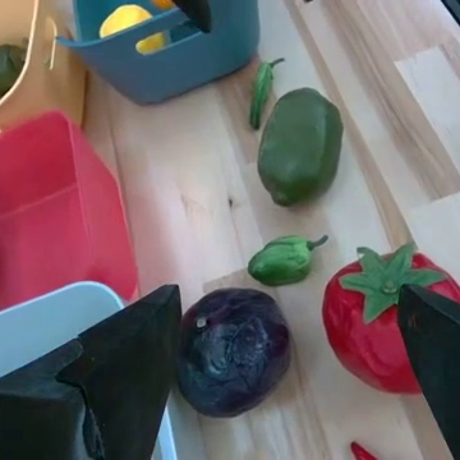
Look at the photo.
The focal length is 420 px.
Q: Asked which side of the dark purple vegetable at (235, 336) the red tomato at (368, 344) is on, which answer would be a lie, left or right?
A: left
Q: If a flashlight at the dark purple vegetable at (235, 336) were aimed straight at the red tomato at (368, 344), which way across the photo would its beam point, left or right?
A: right
